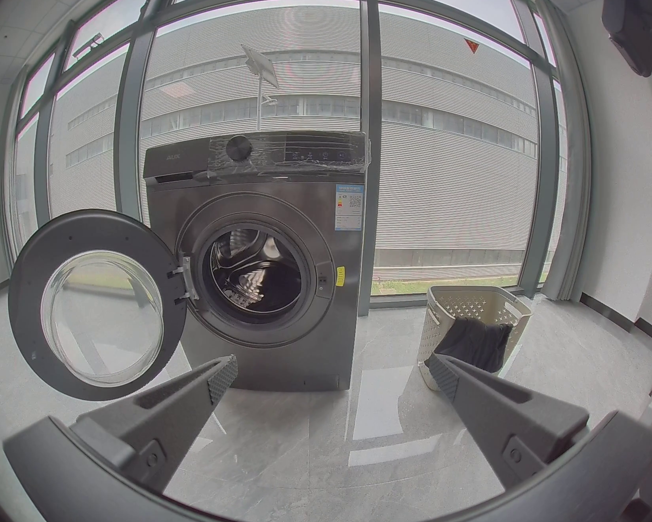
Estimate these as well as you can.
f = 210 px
> What's the depth to point (451,213)?
1163 millimetres.
> What's the depth to point (395,305)?
1267 millimetres.
> What's the depth to point (208,142)?
413 millimetres.
> What's the depth to point (315,180)?
451 millimetres.
> What's the depth to point (233,436)?
501 millimetres.
> What's the depth to point (340,333)?
595 millimetres.
